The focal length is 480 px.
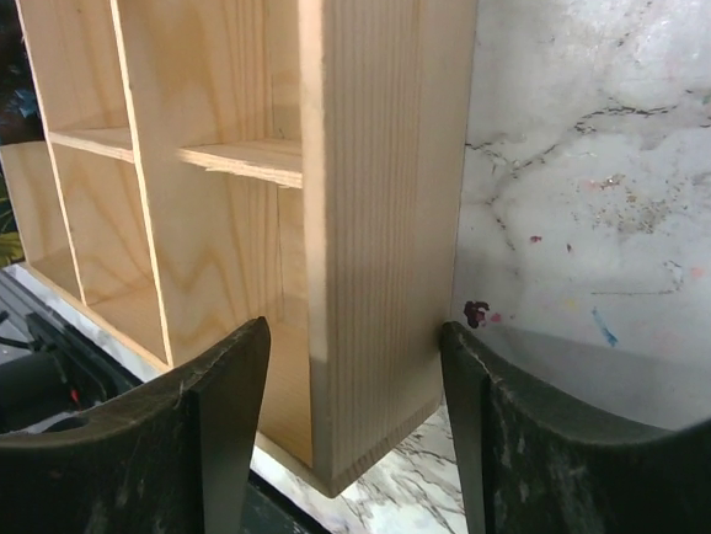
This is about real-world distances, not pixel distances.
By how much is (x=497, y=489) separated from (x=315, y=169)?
0.066m

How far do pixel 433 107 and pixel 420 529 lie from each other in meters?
0.159

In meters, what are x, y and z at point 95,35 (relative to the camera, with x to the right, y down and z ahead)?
(-0.095, -0.084, 0.177)

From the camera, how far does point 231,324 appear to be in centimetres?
16.7

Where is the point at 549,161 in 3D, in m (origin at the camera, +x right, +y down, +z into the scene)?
(0.047, -0.026, 0.116)

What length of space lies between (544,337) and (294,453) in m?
0.074

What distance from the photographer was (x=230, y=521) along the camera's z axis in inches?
4.33

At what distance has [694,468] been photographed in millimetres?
36

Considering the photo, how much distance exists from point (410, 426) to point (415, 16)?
4.23 inches

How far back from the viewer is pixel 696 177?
0.096m

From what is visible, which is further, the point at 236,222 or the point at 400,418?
the point at 236,222

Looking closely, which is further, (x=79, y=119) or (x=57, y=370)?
(x=57, y=370)

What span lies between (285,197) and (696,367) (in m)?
0.128

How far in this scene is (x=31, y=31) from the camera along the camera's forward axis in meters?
0.165

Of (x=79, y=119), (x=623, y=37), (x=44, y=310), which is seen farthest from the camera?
(x=44, y=310)

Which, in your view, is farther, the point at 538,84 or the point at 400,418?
the point at 400,418

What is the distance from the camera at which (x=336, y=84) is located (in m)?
0.088

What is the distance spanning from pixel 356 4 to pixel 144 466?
84mm

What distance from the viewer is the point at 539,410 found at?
0.078 metres

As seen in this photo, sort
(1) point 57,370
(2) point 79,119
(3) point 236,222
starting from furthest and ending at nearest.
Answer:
(1) point 57,370, (2) point 79,119, (3) point 236,222

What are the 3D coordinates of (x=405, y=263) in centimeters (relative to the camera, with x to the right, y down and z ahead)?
(1.2, -0.1, 11.9)

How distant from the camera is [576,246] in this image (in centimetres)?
11.7

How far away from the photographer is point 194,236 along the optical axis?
14.8 centimetres
